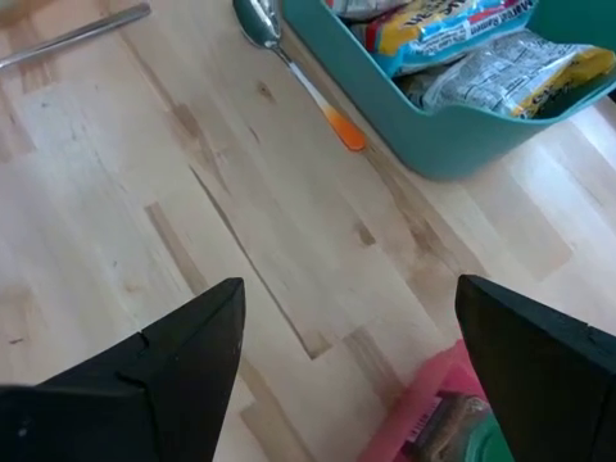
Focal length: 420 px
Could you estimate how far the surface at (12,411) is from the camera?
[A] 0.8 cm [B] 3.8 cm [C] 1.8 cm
B
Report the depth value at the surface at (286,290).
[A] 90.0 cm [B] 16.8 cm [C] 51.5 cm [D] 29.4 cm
D
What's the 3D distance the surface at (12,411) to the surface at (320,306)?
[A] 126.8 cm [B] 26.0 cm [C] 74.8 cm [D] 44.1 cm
B
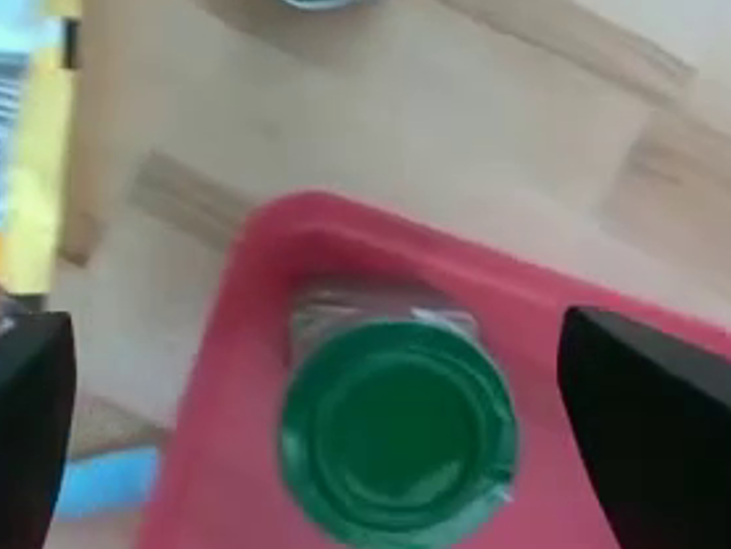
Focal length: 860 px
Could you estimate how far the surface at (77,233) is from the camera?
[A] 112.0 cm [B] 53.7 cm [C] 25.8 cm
C
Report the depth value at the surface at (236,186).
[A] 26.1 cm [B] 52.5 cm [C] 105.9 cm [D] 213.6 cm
A
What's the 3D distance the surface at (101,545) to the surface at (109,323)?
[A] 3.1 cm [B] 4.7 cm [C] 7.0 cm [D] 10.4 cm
C
